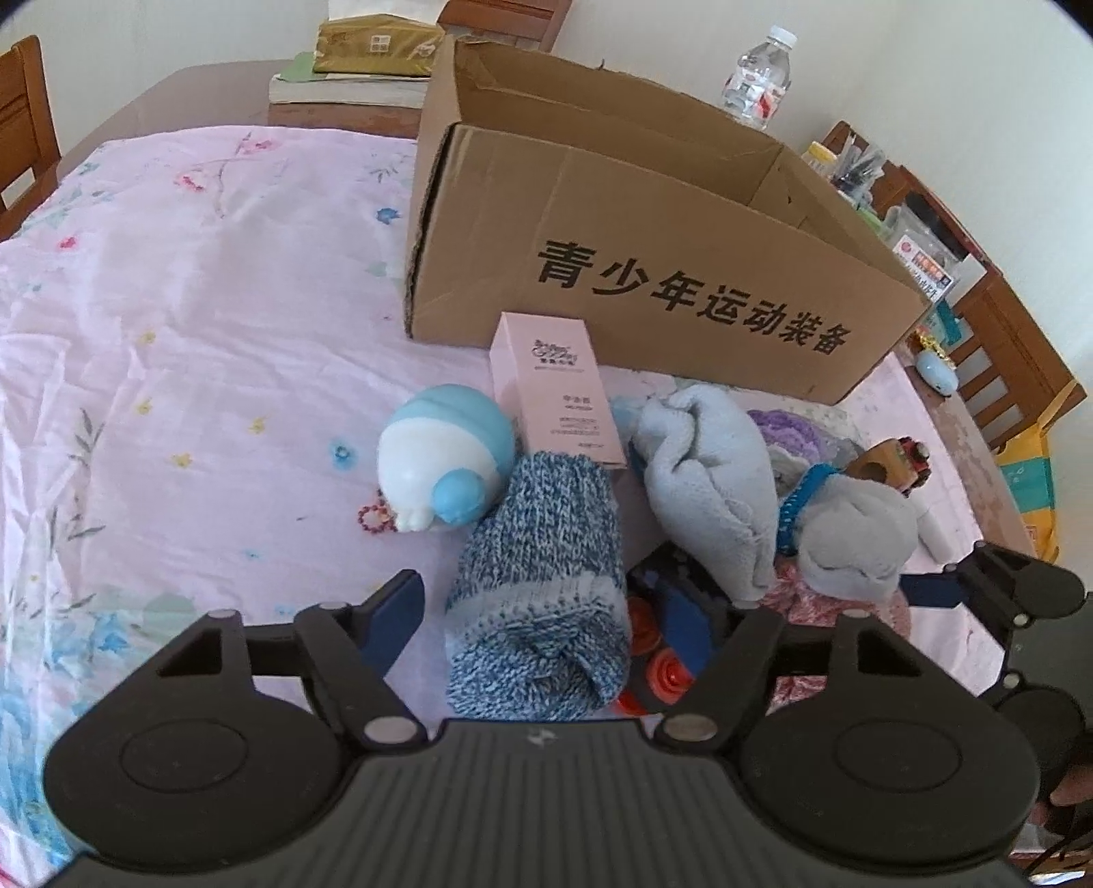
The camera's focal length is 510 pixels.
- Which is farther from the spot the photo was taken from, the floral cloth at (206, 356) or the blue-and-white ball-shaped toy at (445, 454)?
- The floral cloth.
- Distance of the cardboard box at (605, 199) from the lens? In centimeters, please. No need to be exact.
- Approximately 17 centimeters.
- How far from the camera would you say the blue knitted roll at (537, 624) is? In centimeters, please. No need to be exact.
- Approximately 12 centimeters.
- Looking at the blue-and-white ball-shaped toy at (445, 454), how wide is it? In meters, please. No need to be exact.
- Approximately 0.04 meters.
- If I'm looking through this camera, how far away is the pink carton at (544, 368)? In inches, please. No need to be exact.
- Approximately 8 inches.
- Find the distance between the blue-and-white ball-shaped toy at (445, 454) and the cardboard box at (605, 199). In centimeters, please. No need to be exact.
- Approximately 11 centimeters.
